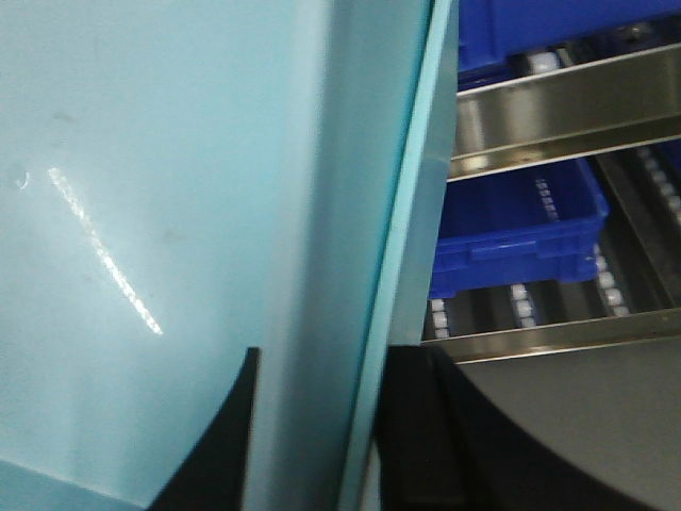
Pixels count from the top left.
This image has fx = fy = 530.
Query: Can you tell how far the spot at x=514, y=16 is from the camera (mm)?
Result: approx. 402 mm
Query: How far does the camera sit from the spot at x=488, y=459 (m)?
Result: approx. 0.073 m
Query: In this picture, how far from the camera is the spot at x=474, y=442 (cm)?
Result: approx. 7.7 cm
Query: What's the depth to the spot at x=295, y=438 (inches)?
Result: approx. 3.2 in
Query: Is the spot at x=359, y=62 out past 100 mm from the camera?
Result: no
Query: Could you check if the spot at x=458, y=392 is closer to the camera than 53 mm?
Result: no
